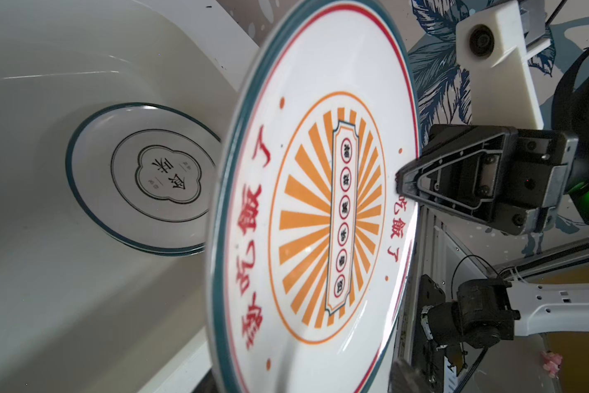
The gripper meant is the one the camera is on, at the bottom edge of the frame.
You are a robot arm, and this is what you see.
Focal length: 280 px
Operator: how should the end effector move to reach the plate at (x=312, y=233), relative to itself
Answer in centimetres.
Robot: right by 0.3 cm, then up by 3.0 cm, then forward by 3.6 cm
